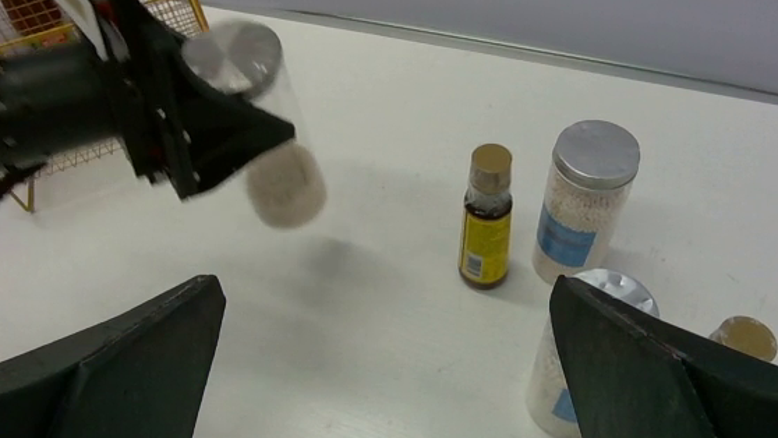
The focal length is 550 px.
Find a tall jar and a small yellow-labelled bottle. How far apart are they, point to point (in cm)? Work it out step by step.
Tall jar: pixel (597, 155), depth ~ 37.3 cm
Small yellow-labelled bottle: pixel (488, 197), depth ~ 39.2 cm
Offset across the image ~ 7.6 cm
Depth offset = 39.2 - 37.3 = 1.9 cm
Distance = sqrt(offset across the image**2 + depth offset**2) = sqrt(7.6**2 + 1.9**2) = 7.8 cm
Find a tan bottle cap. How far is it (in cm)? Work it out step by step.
Position in the image: (491, 158)
Edges: (490, 144), (490, 193)
Span in pixels = 193 - 144 = 49 px
Physical span ~ 3.4 cm
Depth = focal length * physical span / span in pixels = 550 * 3.4 / 49 = 38.2 cm
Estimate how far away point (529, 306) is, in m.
0.470
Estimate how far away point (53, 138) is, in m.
0.288
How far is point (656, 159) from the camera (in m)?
0.553
